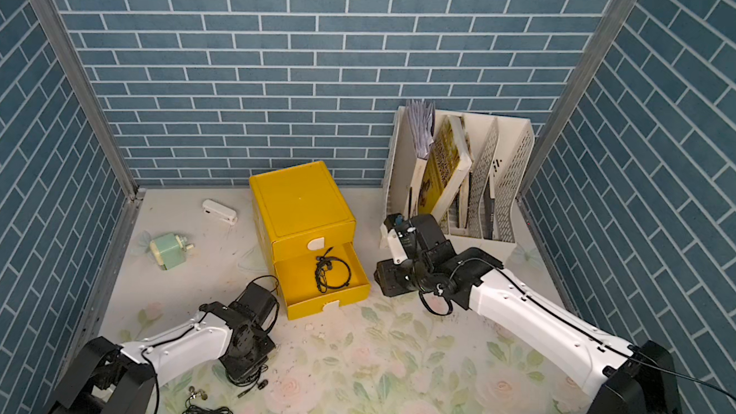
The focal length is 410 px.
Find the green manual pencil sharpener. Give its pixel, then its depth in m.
(169, 251), 1.002 m
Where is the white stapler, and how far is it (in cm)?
(228, 214), 113.3 cm
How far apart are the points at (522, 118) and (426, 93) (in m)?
0.254
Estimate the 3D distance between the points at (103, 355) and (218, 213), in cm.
70.1
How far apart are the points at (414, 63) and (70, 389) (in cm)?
91.9
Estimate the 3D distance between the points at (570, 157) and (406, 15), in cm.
55.8
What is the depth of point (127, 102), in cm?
104.5
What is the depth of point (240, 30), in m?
0.907
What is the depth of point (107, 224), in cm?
114.5
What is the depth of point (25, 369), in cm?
80.6
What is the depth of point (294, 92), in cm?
103.0
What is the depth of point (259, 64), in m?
0.973
